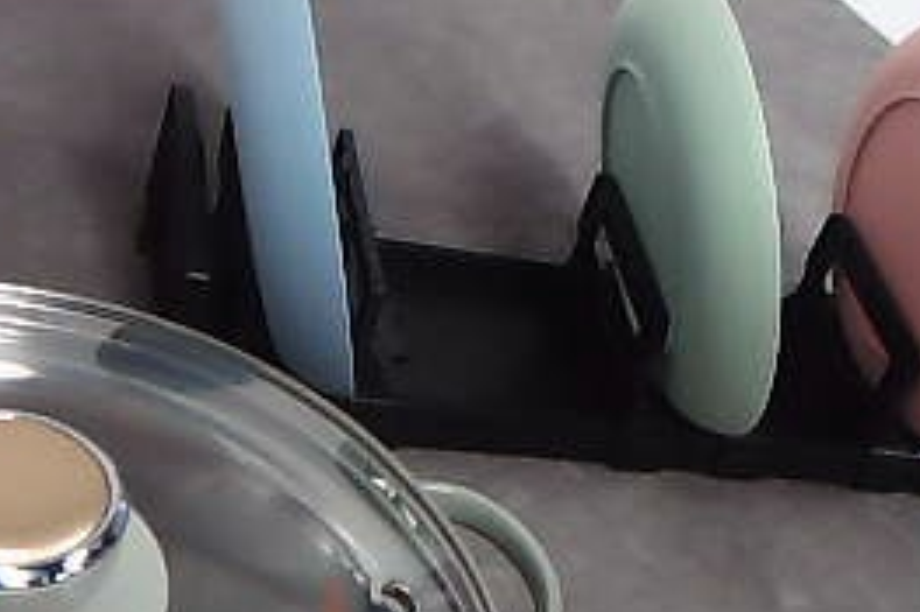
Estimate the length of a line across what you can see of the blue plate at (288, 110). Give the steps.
Real size ≈ 3.1 cm
Edge pixels: (234, 138), (327, 124)
Size in the image = sqrt((327 - 234)^2 + (138 - 124)^2) = 94 px
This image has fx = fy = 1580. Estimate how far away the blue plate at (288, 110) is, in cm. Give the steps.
Distance = focal length * real size / size in the image = 1580 * 3.1 / 94 = 52.1 cm
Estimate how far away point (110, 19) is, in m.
0.792
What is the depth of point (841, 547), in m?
0.703
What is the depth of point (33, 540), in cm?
30.4
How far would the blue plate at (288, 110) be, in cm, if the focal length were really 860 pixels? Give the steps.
Distance = focal length * real size / size in the image = 860 * 3.1 / 94 = 28.4 cm
